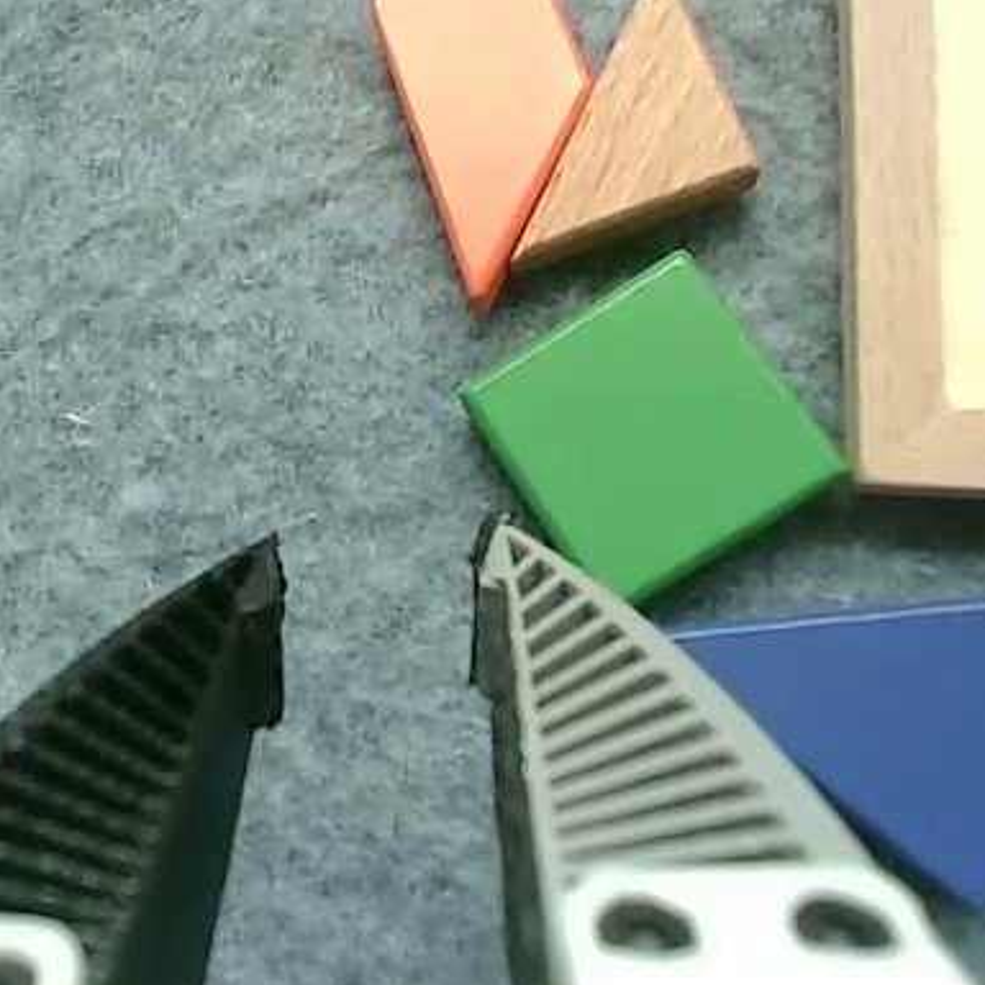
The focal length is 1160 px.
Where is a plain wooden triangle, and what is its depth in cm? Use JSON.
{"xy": [642, 134], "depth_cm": 15.4}
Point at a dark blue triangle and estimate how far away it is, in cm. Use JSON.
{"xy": [950, 714], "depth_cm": 13.1}
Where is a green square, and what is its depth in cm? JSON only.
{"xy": [655, 421], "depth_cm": 14.6}
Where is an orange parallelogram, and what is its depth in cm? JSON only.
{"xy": [480, 57], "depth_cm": 16.2}
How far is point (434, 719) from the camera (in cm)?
15.3
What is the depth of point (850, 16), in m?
0.158
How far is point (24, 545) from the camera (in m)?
0.171
